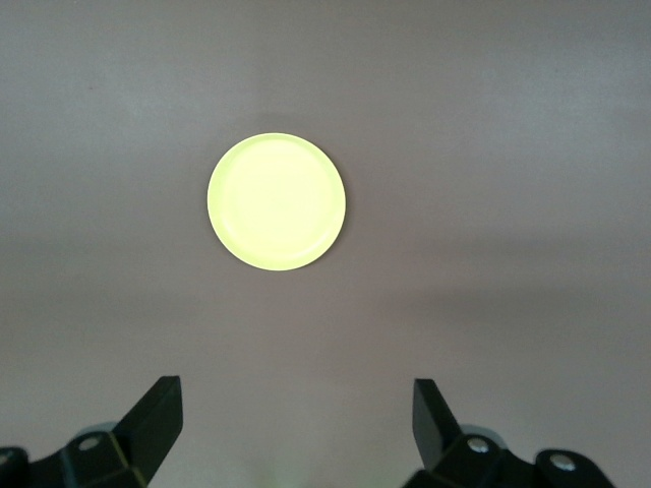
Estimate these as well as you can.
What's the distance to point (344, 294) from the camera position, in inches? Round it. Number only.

22

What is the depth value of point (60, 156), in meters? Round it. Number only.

0.53

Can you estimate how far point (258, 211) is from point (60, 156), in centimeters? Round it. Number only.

28

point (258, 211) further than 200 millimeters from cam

Yes.

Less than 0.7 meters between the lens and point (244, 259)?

Yes.

